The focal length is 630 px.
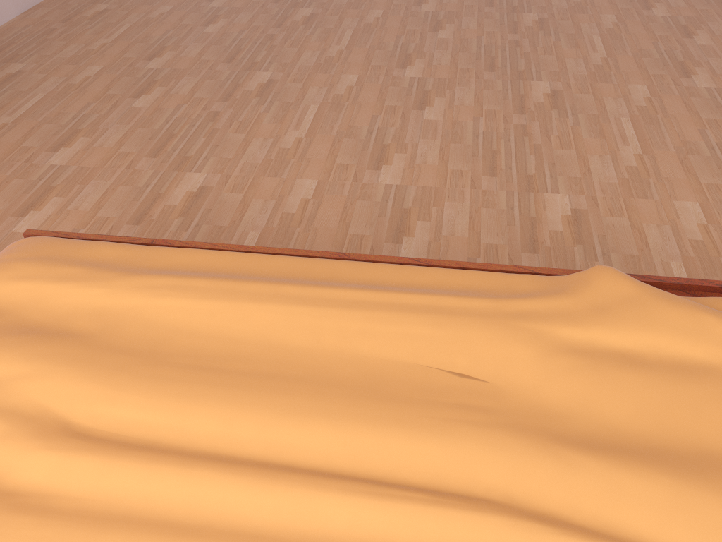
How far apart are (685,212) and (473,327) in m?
1.12

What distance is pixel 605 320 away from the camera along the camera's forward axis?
101 cm

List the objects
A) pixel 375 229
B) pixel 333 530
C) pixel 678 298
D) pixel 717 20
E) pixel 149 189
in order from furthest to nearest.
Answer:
1. pixel 717 20
2. pixel 149 189
3. pixel 375 229
4. pixel 678 298
5. pixel 333 530

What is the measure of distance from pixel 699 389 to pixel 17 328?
107cm

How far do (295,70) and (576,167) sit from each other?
1269 millimetres

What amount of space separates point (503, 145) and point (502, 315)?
1220 mm

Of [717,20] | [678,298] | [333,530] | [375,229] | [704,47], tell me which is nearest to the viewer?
[333,530]

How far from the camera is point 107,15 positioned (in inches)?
129

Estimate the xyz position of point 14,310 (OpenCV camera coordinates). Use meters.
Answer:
(-0.60, 0.07, 1.08)

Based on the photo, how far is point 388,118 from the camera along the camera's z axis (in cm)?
228

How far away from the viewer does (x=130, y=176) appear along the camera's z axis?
203cm

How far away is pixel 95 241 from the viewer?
49.5 inches

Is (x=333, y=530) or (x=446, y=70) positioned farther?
(x=446, y=70)

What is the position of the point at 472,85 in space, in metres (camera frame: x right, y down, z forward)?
(0.44, -0.74, 2.48)

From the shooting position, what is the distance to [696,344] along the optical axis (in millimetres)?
968

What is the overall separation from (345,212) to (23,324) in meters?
0.98

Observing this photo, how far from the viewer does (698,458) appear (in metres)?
0.82

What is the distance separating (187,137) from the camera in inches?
87.5

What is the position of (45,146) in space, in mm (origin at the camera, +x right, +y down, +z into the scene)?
(-1111, -438, 2201)

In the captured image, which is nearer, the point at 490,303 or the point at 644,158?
the point at 490,303

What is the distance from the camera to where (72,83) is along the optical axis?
2609 millimetres

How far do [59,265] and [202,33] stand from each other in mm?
2185

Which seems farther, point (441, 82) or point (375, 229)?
point (441, 82)
